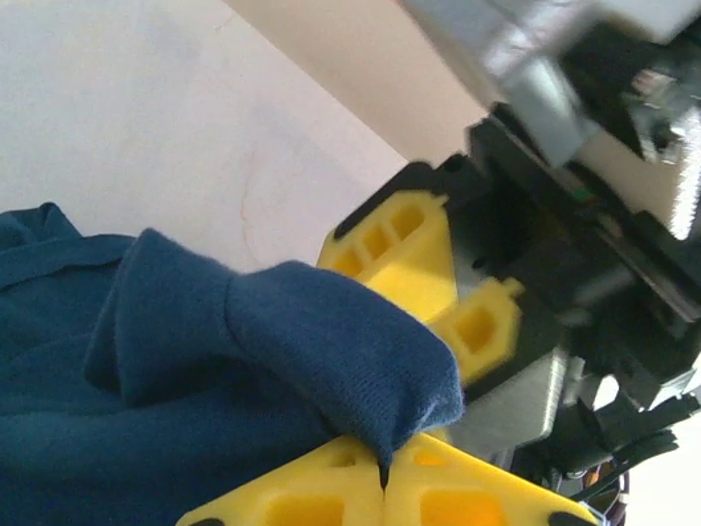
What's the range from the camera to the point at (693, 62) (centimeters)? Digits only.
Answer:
9.5
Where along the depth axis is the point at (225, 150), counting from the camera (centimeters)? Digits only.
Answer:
51.1
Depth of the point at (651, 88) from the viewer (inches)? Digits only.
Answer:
3.6
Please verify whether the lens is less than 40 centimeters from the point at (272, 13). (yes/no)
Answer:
no
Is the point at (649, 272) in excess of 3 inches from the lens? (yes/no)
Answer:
yes
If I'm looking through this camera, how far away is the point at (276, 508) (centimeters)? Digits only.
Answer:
7.0
